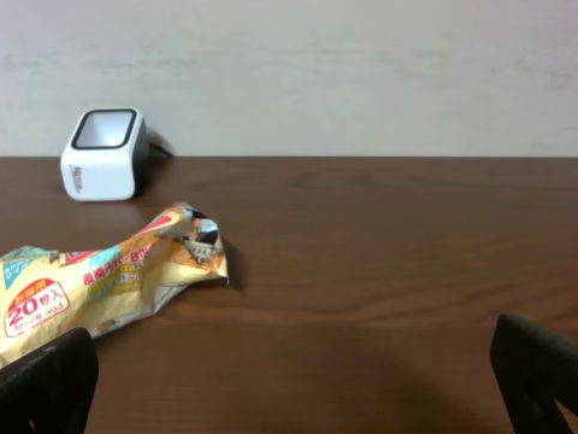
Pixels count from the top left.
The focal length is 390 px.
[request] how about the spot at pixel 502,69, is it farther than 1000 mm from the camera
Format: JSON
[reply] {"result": false}
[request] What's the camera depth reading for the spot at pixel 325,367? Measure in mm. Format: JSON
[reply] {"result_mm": 287}
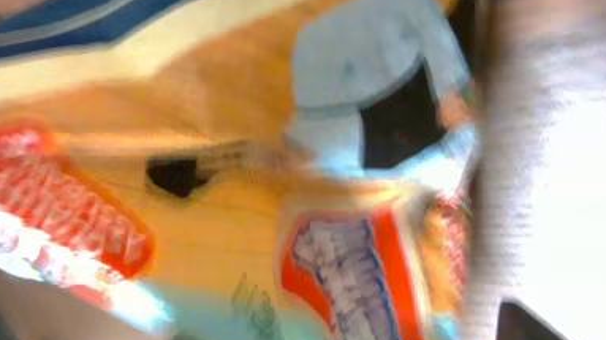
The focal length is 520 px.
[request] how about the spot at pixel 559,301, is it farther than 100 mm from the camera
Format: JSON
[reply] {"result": true}
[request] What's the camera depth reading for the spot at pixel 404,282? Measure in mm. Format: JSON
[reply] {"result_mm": 131}
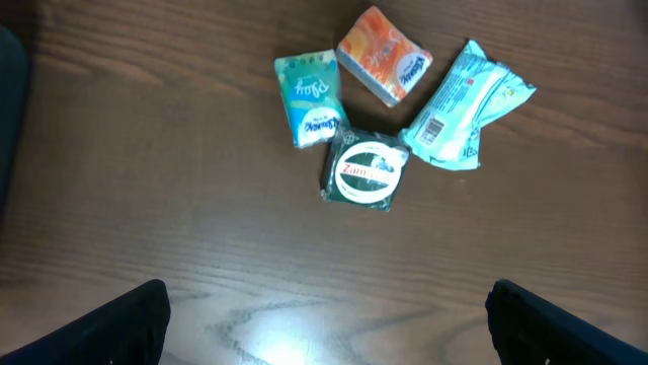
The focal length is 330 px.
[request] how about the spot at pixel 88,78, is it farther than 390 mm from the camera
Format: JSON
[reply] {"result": false}
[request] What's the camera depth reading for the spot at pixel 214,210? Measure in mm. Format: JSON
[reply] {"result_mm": 297}
